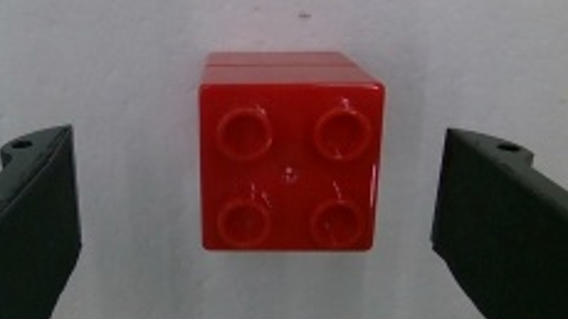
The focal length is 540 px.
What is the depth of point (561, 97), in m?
0.125
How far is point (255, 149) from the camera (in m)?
0.086
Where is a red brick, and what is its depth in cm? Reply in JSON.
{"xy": [287, 149], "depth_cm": 8.7}
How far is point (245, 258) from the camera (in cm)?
13.9
